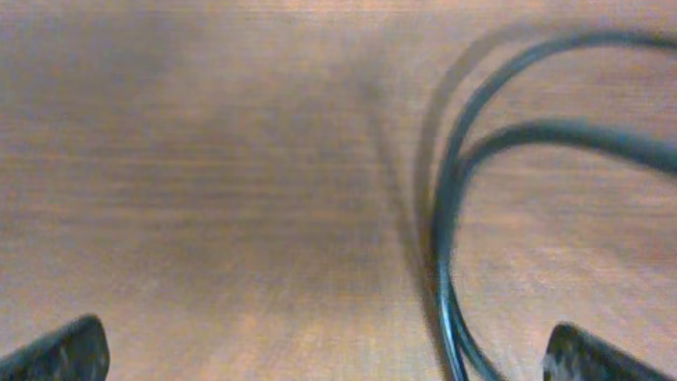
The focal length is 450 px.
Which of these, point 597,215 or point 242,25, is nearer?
point 597,215

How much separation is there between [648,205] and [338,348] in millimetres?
137

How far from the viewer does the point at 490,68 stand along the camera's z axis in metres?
0.20

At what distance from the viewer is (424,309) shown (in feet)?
0.57

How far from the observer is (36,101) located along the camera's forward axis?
0.20 metres

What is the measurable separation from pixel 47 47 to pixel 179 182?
3.93 inches

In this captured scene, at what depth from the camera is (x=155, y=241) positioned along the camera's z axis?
0.601 feet

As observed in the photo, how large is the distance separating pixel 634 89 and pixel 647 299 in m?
0.09

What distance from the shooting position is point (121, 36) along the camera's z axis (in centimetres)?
21.2

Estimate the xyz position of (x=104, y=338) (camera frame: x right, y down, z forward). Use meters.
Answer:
(-0.050, 0.031, 0.094)

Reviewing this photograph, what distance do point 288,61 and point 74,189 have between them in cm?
11.0

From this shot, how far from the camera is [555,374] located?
93 mm

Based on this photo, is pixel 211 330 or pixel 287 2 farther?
pixel 287 2

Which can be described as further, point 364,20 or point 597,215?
point 364,20

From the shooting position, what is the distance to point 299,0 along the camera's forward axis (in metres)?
0.21

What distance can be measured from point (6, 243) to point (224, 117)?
10.6 cm

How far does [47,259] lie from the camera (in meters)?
0.18

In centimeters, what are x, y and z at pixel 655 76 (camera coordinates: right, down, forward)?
(14.0, -5.0, 19.8)

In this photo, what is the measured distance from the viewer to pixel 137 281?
0.587 ft

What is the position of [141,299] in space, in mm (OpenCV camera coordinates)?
(-78, 43, 177)

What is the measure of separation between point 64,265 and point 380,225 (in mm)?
131
